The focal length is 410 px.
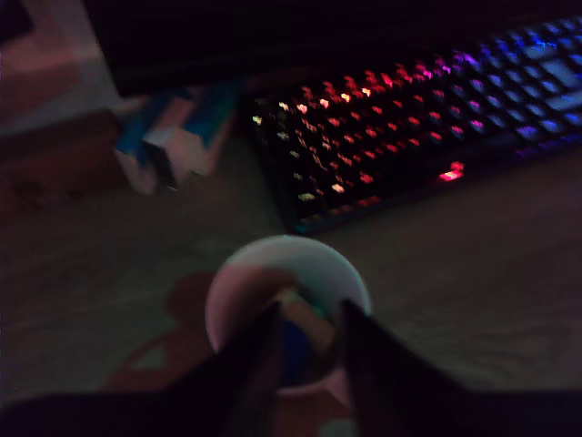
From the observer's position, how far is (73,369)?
262 mm

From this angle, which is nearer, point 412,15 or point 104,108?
point 412,15

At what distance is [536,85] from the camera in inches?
13.89

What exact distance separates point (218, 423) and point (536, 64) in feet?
1.351

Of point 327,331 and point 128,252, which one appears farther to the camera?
point 128,252

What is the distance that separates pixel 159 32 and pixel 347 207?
0.539ft

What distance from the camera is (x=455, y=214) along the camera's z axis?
0.331m

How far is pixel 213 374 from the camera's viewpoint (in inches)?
3.29

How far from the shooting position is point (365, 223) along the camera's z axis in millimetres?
324

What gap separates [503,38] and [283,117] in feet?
0.729

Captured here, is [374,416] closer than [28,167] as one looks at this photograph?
Yes

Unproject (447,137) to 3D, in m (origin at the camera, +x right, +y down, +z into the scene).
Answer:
(0.121, -0.066, 0.323)

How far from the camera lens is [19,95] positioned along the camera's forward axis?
1.047 feet

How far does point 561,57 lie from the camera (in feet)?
1.214

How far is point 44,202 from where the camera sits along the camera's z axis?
1.032 ft

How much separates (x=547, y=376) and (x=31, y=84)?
429mm

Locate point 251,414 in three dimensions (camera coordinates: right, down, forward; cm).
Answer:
(-0.9, 4.0, 8.5)
